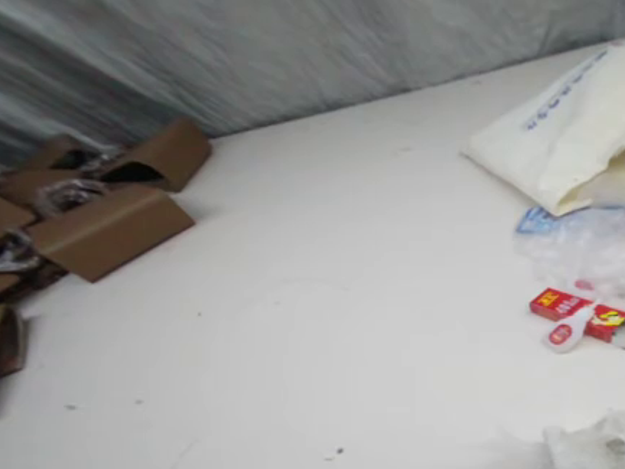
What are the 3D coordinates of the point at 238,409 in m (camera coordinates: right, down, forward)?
(-0.090, 0.267, 0.538)

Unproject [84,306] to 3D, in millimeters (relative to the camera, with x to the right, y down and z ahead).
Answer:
(-368, 176, 932)

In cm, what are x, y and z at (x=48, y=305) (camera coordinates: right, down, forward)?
(-44.4, 18.6, 99.0)

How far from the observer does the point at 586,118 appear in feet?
2.004

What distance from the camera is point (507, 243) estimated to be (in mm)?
589

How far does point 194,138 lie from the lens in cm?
136.4

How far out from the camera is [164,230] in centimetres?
102.1

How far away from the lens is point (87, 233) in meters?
0.974

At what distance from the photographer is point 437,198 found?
2.548ft

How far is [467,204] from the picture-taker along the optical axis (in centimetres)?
72.1

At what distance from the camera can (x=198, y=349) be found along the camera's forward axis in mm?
681

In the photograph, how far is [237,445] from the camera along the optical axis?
0.484m
